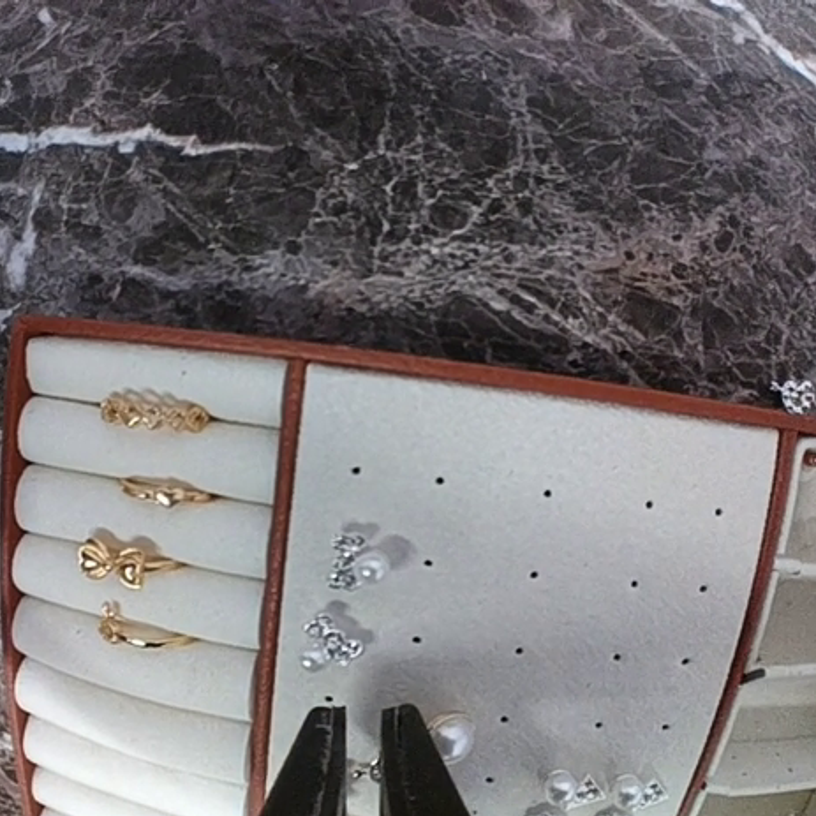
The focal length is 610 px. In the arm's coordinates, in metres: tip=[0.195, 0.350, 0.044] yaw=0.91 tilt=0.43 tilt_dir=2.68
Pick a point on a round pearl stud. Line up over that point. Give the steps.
Round pearl stud: at (453, 730)
Going straight down, the gripper lands at: (367, 706)
Gap right in the picture ~ 0.016 m
Gap up in the picture ~ -0.005 m
Picture right, in the arm's axes = (cos(yaw), sin(yaw)) = (cos(0.91), sin(0.91)) = (0.614, 0.790)
Picture up, in the arm's axes = (-sin(yaw), cos(yaw)) = (-0.790, 0.614)
Move = gap right * picture right + gap up * picture up = 0.016 * (0.614, 0.790) + (-0.005) * (-0.790, 0.614) = (0.014, 0.010) m
Goal = tip + move = (0.195, 0.350) + (0.014, 0.010) = (0.209, 0.360) m
Distance to move = sqrt(0.014**2 + 0.010**2) = 0.017 m
Lined up before the move (within 0.02 m)? 0.017 < 0.02, so yes
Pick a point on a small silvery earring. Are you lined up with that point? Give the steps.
Small silvery earring: at (360, 564)
Going straight down, the gripper lands at: (367, 706)
Gap right in the picture ~ 0.000 m
Gap up in the picture ~ 0.028 m
Picture right, in the arm's axes = (cos(yaw), sin(yaw)) = (cos(0.91), sin(0.91)) = (0.614, 0.790)
Picture up, in the arm's axes = (-sin(yaw), cos(yaw)) = (-0.790, 0.614)
Move = gap right * picture right + gap up * picture up = 0.000 * (0.614, 0.790) + 0.028 * (-0.790, 0.614) = (-0.022, 0.017) m
Goal = tip + move = (0.195, 0.350) + (-0.022, 0.017) = (0.173, 0.367) m
Distance to move = sqrt((-0.022)**2 + 0.017**2) = 0.028 m
Lined up (within 0.02 m)? 0.028 >= 0.02, so no
